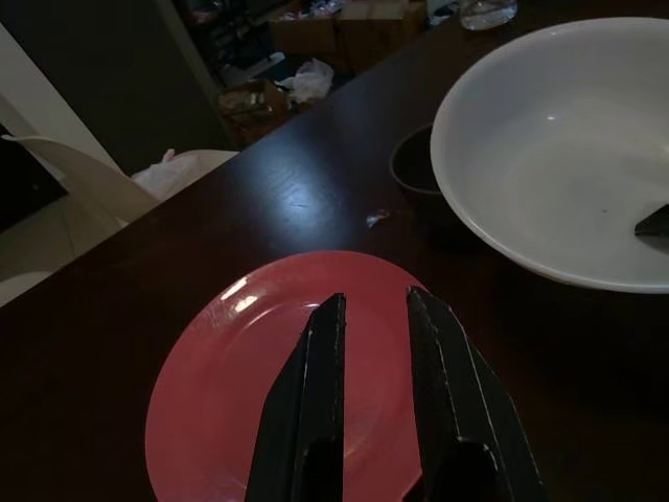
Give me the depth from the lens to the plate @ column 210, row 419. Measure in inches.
Around 11.2 in
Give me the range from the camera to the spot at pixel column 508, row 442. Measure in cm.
Around 6.5 cm
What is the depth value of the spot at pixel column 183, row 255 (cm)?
Around 43.9 cm
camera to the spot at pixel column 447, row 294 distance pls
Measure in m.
Around 0.299 m
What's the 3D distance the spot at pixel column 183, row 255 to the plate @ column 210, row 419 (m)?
Around 0.202 m
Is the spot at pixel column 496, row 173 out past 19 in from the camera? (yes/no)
No
